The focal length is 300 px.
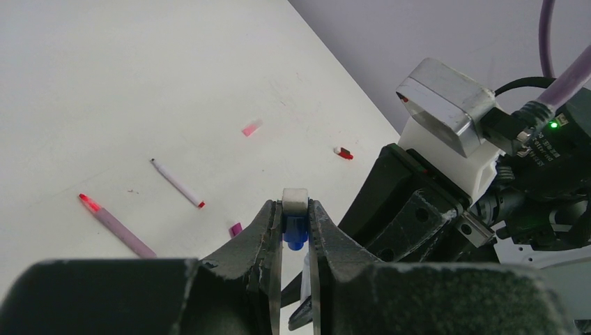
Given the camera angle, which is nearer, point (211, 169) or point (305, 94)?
point (211, 169)

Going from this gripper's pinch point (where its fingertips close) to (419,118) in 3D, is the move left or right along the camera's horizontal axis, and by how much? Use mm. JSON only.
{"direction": "right", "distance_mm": 65}

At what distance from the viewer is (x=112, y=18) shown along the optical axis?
0.445m

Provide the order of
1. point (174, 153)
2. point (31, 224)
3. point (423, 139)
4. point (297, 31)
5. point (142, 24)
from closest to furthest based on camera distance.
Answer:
1. point (423, 139)
2. point (31, 224)
3. point (174, 153)
4. point (142, 24)
5. point (297, 31)

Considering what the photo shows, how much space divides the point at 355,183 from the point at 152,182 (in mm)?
363

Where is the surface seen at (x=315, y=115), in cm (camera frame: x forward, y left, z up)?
(61.8, -3.2, 11.1)

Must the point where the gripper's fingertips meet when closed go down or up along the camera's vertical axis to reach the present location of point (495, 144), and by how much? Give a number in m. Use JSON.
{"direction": "up", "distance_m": 0.031}

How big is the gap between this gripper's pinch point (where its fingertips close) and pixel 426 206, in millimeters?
71

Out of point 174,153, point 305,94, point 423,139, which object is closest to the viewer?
point 423,139

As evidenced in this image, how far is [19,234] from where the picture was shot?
276 millimetres

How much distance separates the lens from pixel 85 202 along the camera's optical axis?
313 mm

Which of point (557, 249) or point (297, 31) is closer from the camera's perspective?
point (557, 249)

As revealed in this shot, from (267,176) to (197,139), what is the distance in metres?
0.118

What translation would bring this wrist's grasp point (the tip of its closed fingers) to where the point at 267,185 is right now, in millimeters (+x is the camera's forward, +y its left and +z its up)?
(317, 48, -5)

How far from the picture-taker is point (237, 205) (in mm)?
420

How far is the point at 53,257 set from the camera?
282mm

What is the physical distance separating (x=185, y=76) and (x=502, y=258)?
58.3 cm

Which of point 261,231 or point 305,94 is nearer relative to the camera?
point 261,231

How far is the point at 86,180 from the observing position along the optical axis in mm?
327

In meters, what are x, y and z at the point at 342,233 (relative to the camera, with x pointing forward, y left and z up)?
(0.099, -0.014, -0.021)

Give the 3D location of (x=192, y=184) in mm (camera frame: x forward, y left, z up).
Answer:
(396, 141, -19)

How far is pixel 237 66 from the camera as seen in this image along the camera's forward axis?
55.2cm

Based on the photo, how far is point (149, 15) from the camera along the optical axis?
0.488m

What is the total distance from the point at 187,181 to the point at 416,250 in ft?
1.008

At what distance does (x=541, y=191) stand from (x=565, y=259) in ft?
1.114

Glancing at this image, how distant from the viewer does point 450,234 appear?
18.3 centimetres

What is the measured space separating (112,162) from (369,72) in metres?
0.656
